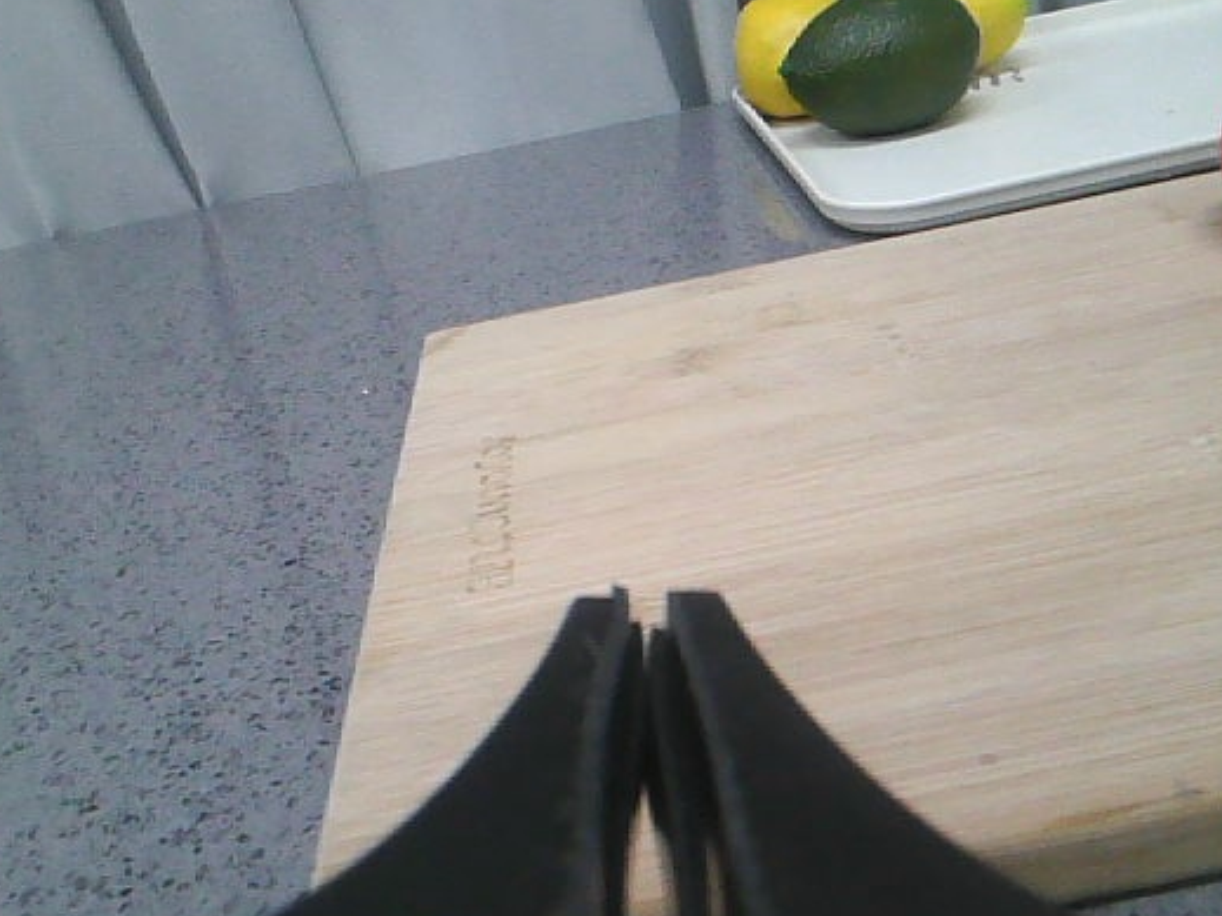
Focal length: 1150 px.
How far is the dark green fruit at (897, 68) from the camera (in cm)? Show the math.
True size ≈ 6.7 cm
Edges: (834, 5), (942, 113)
Size in the image = √((942 − 834)² + (113 − 5)²) = 153 px
Distance from the camera = focal length × true size ÷ size in the image = 1150 × 6.7 ÷ 153 = 50.4 cm
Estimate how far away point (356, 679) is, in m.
0.217
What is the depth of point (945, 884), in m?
0.068
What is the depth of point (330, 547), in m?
0.295
